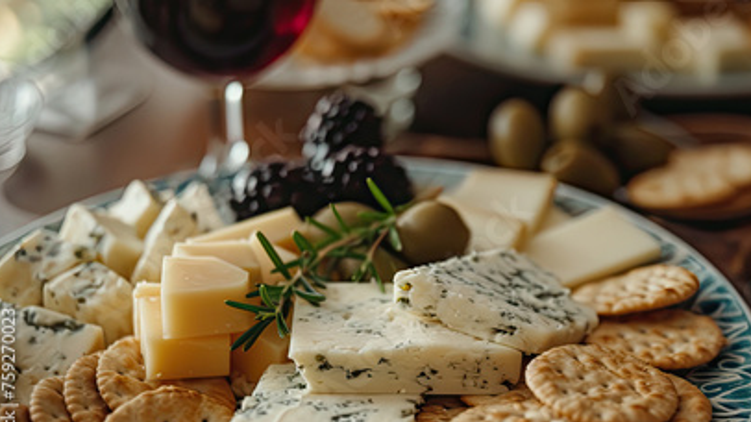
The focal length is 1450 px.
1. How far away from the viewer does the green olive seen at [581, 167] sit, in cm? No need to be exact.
around 64 centimetres
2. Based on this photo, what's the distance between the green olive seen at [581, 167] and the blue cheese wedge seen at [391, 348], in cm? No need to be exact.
around 22 centimetres
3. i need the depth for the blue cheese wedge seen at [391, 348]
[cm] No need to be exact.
around 44 centimetres
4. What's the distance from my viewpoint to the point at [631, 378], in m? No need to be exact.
around 0.44 metres
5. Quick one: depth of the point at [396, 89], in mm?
around 726 millimetres
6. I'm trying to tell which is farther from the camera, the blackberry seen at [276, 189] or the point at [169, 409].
the blackberry seen at [276, 189]
